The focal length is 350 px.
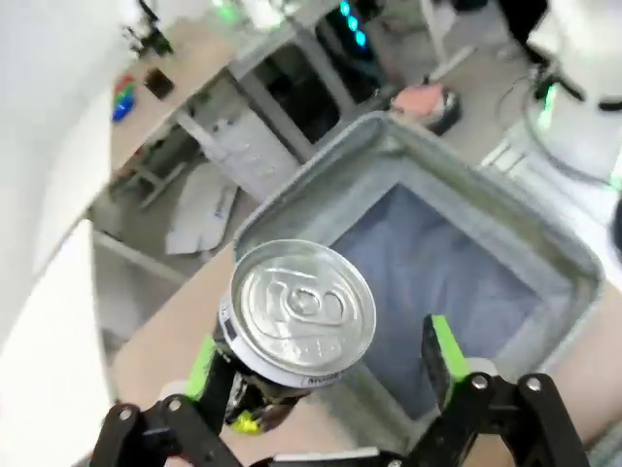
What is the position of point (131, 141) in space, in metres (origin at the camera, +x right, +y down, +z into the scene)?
(-0.644, -0.347, 1.115)

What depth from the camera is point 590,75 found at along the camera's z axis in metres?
0.27

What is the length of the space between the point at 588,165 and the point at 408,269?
1.044 feet

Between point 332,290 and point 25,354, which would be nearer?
point 332,290

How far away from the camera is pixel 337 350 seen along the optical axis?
11.2 cm

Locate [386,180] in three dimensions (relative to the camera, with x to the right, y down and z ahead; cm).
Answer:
(8.4, -6.6, 38.9)

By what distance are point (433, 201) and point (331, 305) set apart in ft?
0.89

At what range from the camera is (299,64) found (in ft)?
5.86

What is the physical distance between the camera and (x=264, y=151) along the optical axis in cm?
154.5

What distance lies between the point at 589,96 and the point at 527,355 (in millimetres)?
305

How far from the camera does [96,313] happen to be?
616 mm

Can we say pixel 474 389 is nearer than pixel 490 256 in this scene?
Yes

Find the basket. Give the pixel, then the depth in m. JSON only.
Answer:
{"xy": [316, 190], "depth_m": 0.377}

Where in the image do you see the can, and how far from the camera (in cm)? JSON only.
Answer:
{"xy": [303, 309], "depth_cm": 11.9}

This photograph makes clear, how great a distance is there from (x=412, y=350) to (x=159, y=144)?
8.451 feet

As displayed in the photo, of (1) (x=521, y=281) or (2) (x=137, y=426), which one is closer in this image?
(2) (x=137, y=426)

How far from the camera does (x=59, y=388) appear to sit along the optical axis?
0.59 metres

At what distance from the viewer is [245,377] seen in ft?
0.40

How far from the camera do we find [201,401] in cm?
10.0
